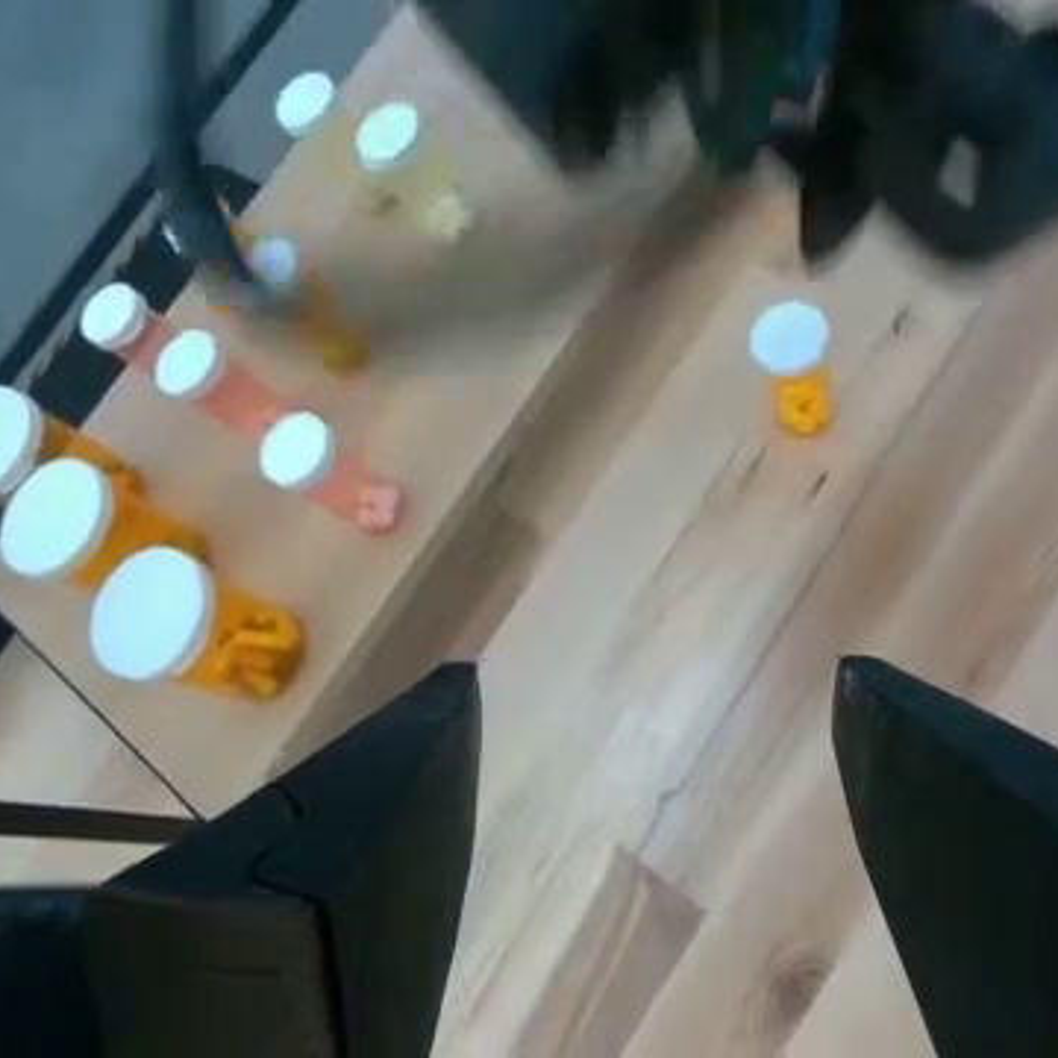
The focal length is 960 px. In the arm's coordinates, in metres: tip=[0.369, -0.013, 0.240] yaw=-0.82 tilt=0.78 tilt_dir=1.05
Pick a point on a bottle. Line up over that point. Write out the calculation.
Bottle: pixel (189, 633)
Spot straight below the gripper: (801, 853)
Offset right in the image ≈ -0.180 m
Offset up in the image ≈ 0.064 m
Image right, in the arm's axes = (cos(yaw), sin(yaw)) = (cos(-0.82), sin(-0.82)) = (0.682, -0.731)
Image up, in the arm's axes = (-sin(yaw), cos(yaw)) = (0.731, 0.682)
Move = offset right × image right + offset up × image up = -0.180 × (0.682, -0.731) + 0.064 × (0.731, 0.682) = (-0.076, 0.175) m
Goal = tip + move = (0.369, -0.013) + (-0.076, 0.175) = (0.293, 0.162) m
Length of the move = √((-0.076)² + 0.175²) = 0.191 m
Lined up to begin with (within 0.02 m)? 0.191 ≥ 0.02, so no
